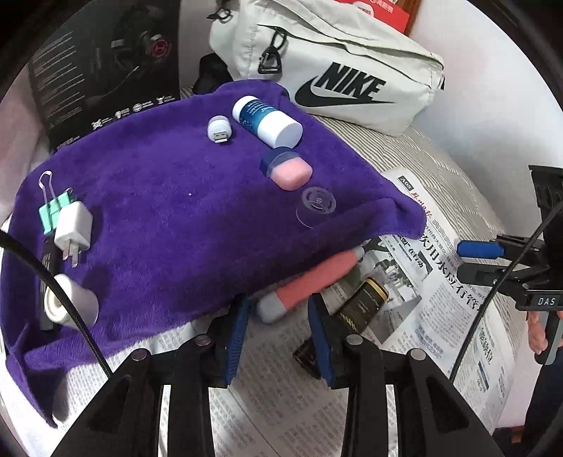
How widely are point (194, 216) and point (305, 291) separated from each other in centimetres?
9.3

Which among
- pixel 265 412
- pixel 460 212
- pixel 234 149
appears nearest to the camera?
pixel 265 412

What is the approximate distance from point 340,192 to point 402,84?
218 mm

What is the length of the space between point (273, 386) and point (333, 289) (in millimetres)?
76

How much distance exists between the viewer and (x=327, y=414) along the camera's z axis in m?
0.098

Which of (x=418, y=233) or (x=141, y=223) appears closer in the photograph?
(x=141, y=223)

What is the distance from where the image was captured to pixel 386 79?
0.198 m

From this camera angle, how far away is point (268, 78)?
207 mm

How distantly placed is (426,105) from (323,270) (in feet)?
1.076

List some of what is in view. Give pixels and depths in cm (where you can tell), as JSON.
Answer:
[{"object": "blue-and-white bottle", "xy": [265, 121], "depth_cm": 17.5}, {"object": "dark gold-banded tube", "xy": [359, 308], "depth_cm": 12.9}, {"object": "pink-and-grey tube", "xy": [306, 287], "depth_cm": 12.6}, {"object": "white charger plug", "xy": [73, 227]}, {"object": "purple towel", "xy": [168, 211], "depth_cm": 14.6}]

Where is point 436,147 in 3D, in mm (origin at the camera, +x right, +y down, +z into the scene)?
(341, -208, 336)

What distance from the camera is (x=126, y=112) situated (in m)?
0.198

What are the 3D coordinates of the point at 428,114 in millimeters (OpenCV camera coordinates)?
(416, -358, 406)

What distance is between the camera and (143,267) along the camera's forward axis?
12.3 centimetres

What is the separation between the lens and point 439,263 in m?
0.169

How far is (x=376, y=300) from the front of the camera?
0.133 meters

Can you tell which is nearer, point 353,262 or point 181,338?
point 181,338

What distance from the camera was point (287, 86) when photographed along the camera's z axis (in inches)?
8.56
